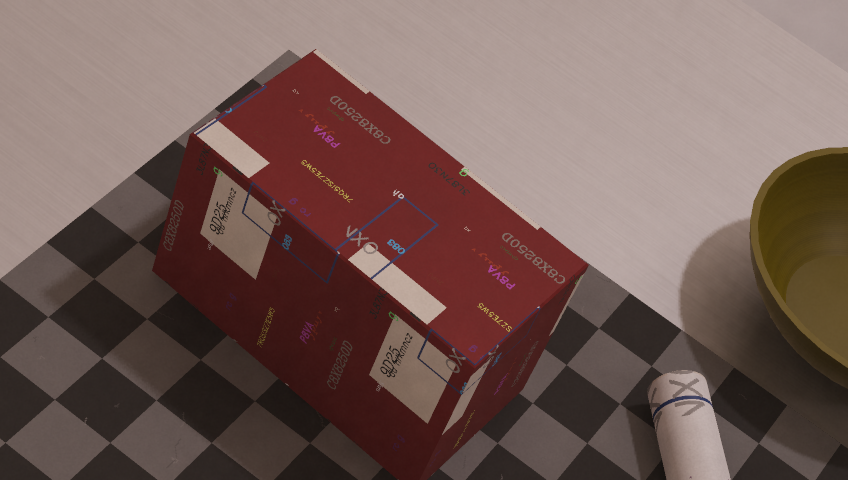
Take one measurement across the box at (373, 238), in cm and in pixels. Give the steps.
Actual size ≈ 9.4 cm
Edges: (270, 370), (444, 150)
Size in pixels = sqrt((444 - 270)^2 + (370 - 150)^2) = 280 px
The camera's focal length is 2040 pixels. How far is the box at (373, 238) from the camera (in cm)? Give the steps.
Distance from the camera = focal length * actual size / size in pixels = 2040 * 9.4 / 280 = 68.5 cm
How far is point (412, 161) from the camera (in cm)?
66.2
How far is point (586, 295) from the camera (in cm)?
74.4
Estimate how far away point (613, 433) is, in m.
0.71
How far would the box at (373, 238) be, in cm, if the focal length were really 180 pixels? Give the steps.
Distance from the camera = focal length * actual size / size in pixels = 180 * 9.4 / 280 = 6.0 cm
